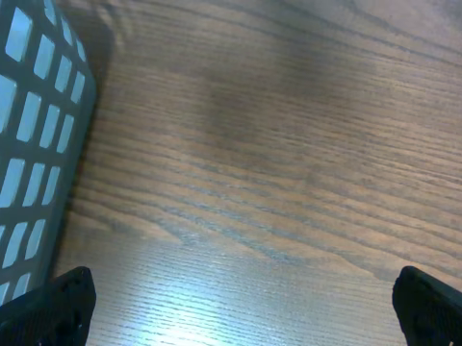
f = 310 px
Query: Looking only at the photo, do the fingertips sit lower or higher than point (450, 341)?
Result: The fingertips are higher in the photo.
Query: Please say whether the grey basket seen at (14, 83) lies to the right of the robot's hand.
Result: no
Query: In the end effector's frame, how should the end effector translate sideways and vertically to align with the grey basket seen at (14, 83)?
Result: It's 10.9cm left and 4.6cm up.
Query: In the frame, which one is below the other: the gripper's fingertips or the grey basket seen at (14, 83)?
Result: In the frame, the gripper's fingertips are below the grey basket seen at (14, 83).
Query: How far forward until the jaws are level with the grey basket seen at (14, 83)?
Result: Close to 8.2cm.
